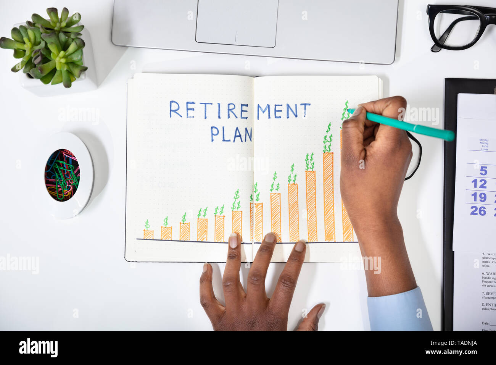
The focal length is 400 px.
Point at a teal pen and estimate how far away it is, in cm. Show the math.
Position in the image: (410, 126)
Edge pixels: (347, 110), (454, 137)
Apparent size = sqrt((454 - 347)**2 + (137 - 110)**2) = 110 px
Real size ~ 11.1 cm
Depth = focal length * real size / apparent size = 400 * 11.1 / 110 = 40.4 cm
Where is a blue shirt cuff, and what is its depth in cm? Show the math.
Position in the image: (398, 312)
Edge pixels: (368, 311), (428, 313)
Apparent size = sqrt((428 - 368)**2 + (313 - 311)**2) = 60 px
Real size ~ 6.3 cm
Depth = focal length * real size / apparent size = 400 * 6.3 / 60 = 42.0 cm
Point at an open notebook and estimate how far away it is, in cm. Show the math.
Position in the image: (238, 165)
Edge pixels: (127, 181), (381, 95)
Apparent size = sqrt((381 - 127)**2 + (181 - 95)**2) = 268 px
Real size ~ 30.6 cm
Depth = focal length * real size / apparent size = 400 * 30.6 / 268 = 45.7 cm
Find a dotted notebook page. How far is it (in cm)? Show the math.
Position in the image: (305, 161)
Edge pixels: (305, 257), (308, 76)
Apparent size = sqrt((308 - 305)**2 + (257 - 76)**2) = 181 px
Real size ~ 20.8 cm
Depth = focal length * real size / apparent size = 400 * 20.8 / 181 = 46.0 cm
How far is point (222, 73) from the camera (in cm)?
47.0
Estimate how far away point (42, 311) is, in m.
0.47
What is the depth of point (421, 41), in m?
0.47
